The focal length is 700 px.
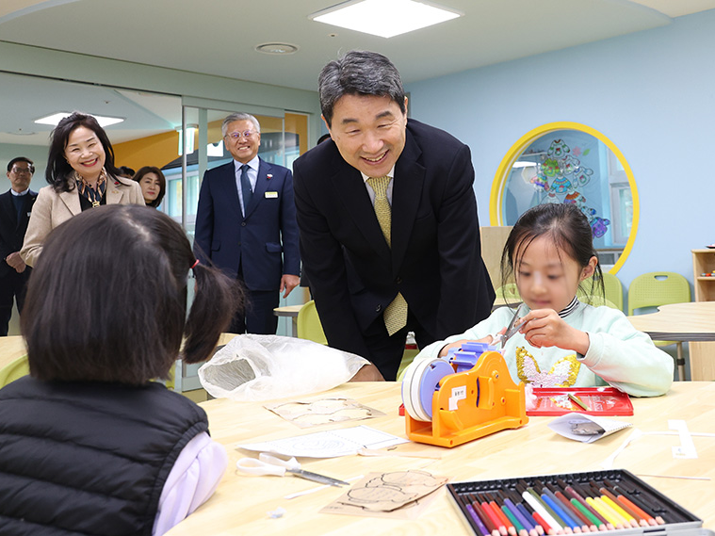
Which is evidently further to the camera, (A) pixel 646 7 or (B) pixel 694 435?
(A) pixel 646 7

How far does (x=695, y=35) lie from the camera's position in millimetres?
5247

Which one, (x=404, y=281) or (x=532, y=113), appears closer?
(x=404, y=281)

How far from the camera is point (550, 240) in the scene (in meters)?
1.68

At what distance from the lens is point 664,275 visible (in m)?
5.47

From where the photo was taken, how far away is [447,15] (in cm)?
500

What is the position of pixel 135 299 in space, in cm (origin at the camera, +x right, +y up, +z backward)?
(-27, -4, -84)

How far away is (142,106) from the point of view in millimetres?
6435

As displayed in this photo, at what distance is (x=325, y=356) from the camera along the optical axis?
1624 millimetres

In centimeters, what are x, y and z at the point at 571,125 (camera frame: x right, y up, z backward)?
(183, 122, -597)

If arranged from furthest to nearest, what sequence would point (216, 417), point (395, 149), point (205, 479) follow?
1. point (395, 149)
2. point (216, 417)
3. point (205, 479)

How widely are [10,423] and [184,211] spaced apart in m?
5.75

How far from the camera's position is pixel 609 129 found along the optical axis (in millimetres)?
5753

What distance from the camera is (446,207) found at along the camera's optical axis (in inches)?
79.2

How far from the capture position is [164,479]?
80cm

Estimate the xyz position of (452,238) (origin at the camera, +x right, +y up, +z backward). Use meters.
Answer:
(0.27, 0.08, -2.01)

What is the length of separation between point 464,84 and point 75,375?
6.34m

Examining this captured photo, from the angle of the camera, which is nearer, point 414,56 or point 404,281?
point 404,281

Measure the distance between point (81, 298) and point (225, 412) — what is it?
60cm

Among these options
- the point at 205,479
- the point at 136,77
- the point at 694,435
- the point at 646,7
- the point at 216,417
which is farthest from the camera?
the point at 136,77

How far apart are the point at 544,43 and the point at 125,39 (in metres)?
3.39

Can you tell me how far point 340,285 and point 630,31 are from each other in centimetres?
451

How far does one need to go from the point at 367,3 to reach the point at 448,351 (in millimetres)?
4040
